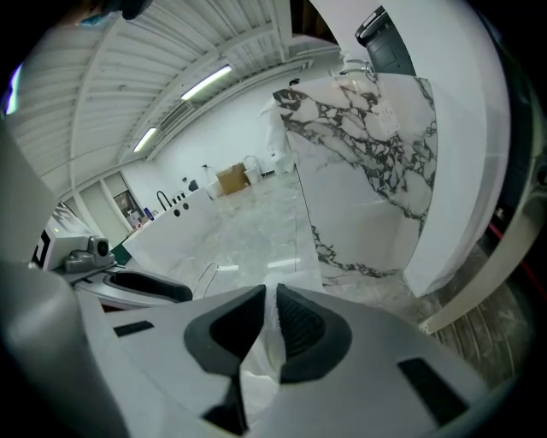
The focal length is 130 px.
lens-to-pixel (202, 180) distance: 13.0 feet.
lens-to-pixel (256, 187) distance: 9.8 feet.
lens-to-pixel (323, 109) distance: 0.7 feet.
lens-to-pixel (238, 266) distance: 3.2 feet.
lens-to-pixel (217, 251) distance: 4.2 feet.
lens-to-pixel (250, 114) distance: 9.2 feet.
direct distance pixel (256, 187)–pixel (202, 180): 7.6 feet.
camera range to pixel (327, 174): 1.0 feet.
